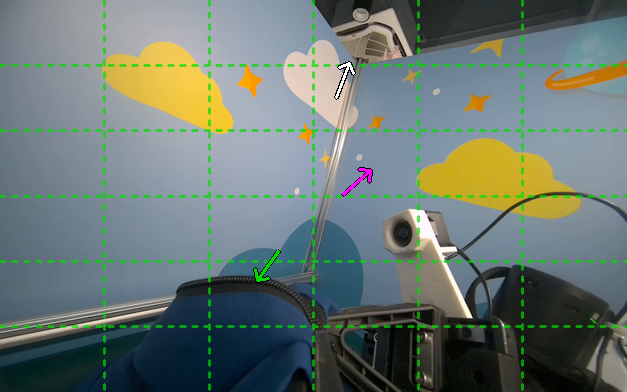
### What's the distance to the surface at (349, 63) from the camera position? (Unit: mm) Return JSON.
{"value_mm": 785}

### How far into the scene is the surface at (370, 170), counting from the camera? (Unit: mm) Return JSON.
{"value_mm": 752}

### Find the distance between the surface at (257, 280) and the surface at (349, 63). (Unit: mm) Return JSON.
{"value_mm": 884}

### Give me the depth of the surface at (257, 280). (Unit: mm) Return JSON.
{"value_mm": 99}

